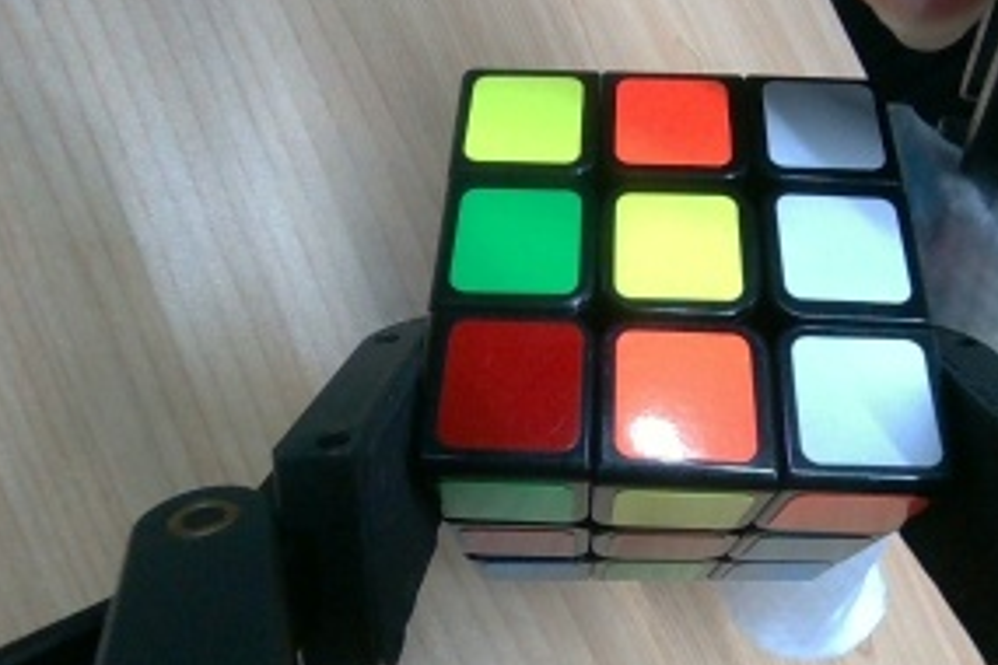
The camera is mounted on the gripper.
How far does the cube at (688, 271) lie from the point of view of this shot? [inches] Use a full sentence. In this image, the depth of the cube at (688, 271) is roughly 3.0 inches.
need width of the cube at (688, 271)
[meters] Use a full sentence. A gripper closing on the cube at (688, 271) needs an opening of about 0.048 meters.
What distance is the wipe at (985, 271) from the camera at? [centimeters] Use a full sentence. The wipe at (985, 271) lies at roughly 10.5 centimeters from the camera.
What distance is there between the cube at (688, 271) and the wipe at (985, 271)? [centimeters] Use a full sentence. The segment joining the cube at (688, 271) and the wipe at (985, 271) has a length of 5.3 centimeters.
